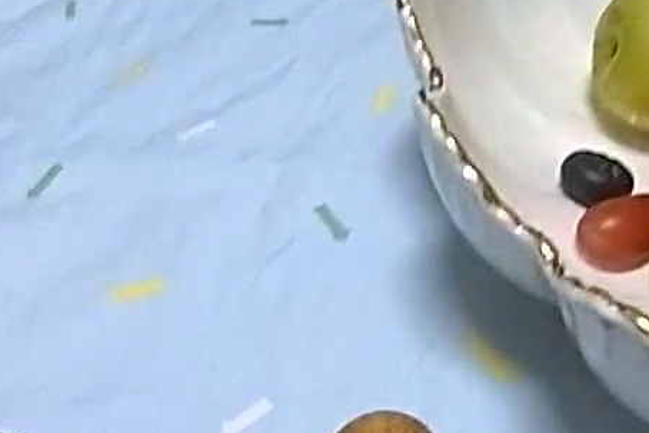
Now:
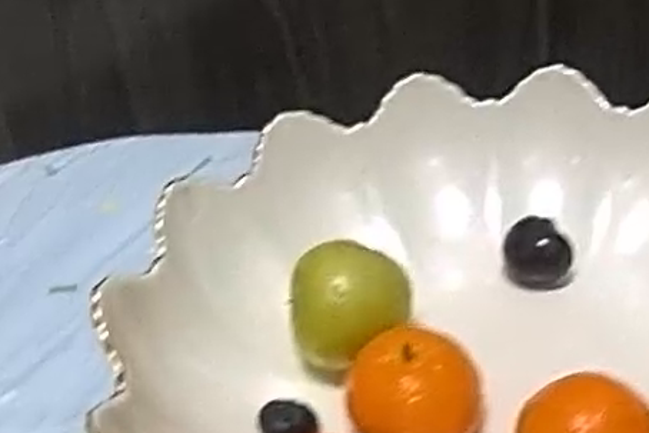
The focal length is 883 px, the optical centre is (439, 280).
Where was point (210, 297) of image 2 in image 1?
[500, 27]
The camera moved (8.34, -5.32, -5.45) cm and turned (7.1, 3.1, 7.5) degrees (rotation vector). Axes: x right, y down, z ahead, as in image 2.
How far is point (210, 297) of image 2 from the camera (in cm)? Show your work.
Match in image 1: (500, 27)
Lens distortion: too large to triangulate
Estimated depth ≈ 33.0 cm
